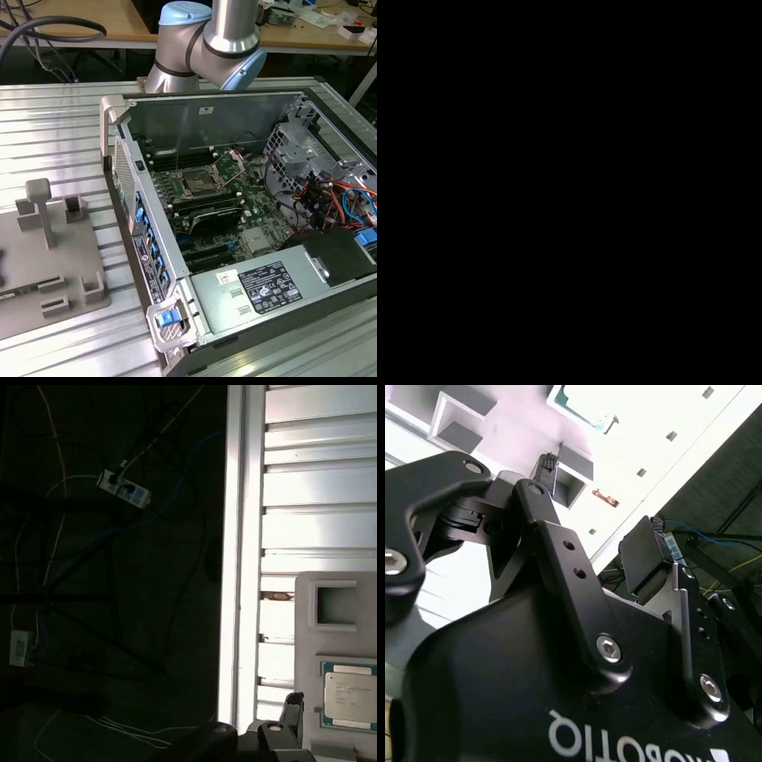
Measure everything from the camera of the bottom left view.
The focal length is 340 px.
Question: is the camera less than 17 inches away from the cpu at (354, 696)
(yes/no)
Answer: Yes.

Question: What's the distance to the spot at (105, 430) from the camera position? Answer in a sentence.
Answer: I'd say 51.7 inches.

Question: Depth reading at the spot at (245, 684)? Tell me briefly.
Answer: 11.8 inches or so.

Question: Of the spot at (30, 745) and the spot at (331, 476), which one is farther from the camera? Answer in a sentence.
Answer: The spot at (30, 745) is farther.

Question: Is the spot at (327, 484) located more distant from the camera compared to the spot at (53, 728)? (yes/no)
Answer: No.

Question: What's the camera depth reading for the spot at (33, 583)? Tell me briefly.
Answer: 55.6 inches or so.

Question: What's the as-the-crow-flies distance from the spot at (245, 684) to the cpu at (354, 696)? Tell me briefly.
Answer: Straight line: 3.6 inches.

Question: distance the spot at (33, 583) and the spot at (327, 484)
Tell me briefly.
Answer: Looks like 53.5 inches.

